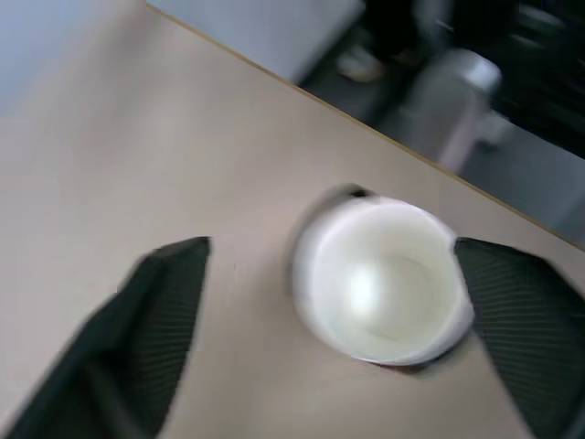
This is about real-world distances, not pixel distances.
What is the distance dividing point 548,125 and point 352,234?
1.187ft

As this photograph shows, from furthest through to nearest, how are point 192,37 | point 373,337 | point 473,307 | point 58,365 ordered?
point 192,37 > point 373,337 > point 473,307 > point 58,365

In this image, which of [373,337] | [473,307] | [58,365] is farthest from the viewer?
[373,337]

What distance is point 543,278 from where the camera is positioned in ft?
0.235

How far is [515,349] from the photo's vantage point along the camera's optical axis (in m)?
0.077

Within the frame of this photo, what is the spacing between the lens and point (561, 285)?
0.069m

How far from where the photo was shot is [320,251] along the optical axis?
0.197 metres

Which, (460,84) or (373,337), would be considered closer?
(373,337)

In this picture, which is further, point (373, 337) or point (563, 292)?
point (373, 337)

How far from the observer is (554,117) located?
396 mm

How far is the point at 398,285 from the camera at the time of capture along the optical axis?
0.186 m

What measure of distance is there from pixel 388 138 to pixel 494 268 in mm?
246

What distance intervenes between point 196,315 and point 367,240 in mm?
120

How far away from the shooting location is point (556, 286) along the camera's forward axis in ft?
0.227

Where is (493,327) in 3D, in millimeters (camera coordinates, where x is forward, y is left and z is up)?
(85, -48, -25)

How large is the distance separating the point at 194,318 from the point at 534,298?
75 millimetres

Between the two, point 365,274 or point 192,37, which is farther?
point 192,37

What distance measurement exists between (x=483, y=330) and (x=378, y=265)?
103 mm

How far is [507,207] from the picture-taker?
0.268m

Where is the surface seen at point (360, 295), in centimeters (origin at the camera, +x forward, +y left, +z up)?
(19.1, -3.6, -4.0)

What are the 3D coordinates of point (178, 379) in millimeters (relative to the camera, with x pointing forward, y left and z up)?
(76, 24, -33)

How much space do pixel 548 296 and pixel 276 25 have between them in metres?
0.949

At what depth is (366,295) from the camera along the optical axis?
0.191 meters
